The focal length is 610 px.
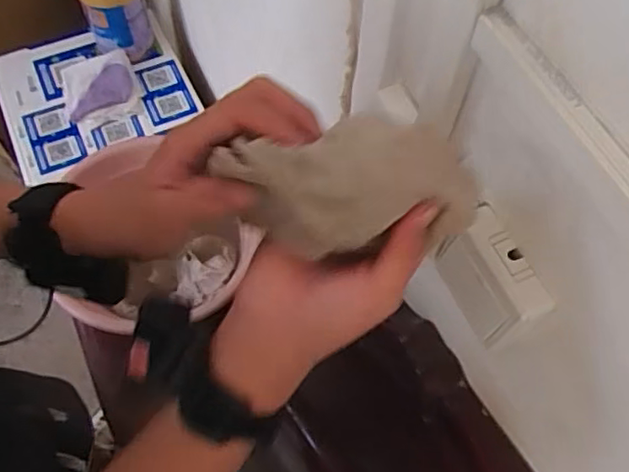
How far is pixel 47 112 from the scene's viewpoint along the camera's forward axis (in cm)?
122.6

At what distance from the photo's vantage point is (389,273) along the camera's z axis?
1.075 ft

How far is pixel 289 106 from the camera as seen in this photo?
0.348m

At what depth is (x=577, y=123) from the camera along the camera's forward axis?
0.304 meters

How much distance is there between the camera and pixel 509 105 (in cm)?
34.9

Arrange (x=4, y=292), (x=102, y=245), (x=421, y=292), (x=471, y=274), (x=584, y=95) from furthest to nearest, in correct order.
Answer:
(x=4, y=292), (x=421, y=292), (x=471, y=274), (x=102, y=245), (x=584, y=95)

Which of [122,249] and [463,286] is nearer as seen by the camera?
[122,249]

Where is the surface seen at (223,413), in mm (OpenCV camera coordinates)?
(-53, 103, 352)

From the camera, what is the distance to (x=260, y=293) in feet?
1.125

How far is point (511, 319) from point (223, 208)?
0.206 metres

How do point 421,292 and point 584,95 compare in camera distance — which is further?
point 421,292

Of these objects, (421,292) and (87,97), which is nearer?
(421,292)

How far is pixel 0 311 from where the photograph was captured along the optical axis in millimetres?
1590

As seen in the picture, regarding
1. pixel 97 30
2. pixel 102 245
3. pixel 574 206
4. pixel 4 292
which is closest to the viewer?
pixel 574 206

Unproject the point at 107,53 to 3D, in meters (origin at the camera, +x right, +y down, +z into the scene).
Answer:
(-0.427, -0.377, 1.251)

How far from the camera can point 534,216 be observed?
0.379 metres

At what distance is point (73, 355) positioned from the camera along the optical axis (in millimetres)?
1459

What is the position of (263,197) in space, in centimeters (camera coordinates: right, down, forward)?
(-2.8, -2.1, 33.5)

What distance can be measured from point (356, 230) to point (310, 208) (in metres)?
0.026

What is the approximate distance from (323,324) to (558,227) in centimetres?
15.3

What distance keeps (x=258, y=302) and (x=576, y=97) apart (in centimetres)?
19.8

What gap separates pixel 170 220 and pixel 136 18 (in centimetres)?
98.7

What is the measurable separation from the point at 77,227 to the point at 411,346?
352 mm
